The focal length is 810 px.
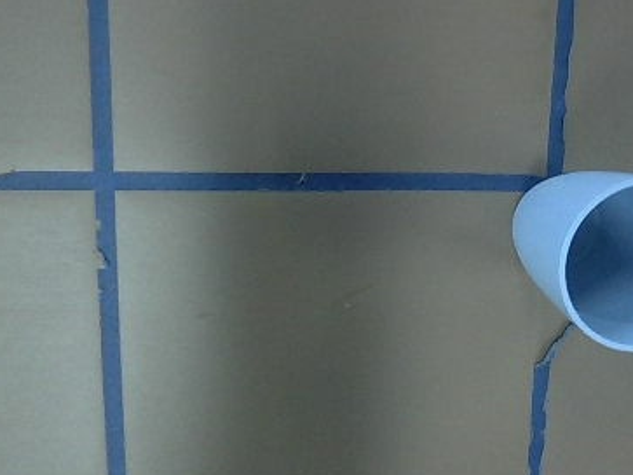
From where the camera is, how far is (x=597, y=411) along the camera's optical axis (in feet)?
1.548

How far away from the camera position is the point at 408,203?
0.437m

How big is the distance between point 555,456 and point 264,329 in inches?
7.51

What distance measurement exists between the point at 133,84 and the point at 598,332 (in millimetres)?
256

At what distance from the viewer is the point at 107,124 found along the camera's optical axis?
16.44 inches

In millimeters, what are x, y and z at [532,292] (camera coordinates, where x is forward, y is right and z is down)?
(454, 123, 31)

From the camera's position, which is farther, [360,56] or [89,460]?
[89,460]

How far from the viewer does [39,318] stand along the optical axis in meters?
0.436

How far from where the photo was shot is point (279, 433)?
0.460 metres

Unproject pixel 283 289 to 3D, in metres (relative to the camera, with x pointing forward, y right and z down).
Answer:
(0.442, -0.018, 0.028)

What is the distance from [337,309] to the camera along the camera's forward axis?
1.466 feet

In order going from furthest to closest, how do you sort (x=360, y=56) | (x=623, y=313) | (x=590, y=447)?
(x=590, y=447), (x=360, y=56), (x=623, y=313)

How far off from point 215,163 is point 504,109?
0.157 meters

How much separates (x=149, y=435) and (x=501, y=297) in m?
0.210

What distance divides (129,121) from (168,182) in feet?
0.119

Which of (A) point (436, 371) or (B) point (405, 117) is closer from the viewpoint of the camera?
(B) point (405, 117)

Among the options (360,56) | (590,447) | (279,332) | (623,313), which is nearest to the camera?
(623,313)

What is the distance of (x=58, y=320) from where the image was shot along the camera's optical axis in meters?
0.437

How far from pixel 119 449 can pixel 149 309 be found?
0.266ft

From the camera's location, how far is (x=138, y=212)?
1.404 feet

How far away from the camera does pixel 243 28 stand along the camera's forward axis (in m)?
0.412

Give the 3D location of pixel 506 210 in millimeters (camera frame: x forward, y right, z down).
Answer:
(442, 105, -15)

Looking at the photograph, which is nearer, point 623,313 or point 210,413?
point 623,313
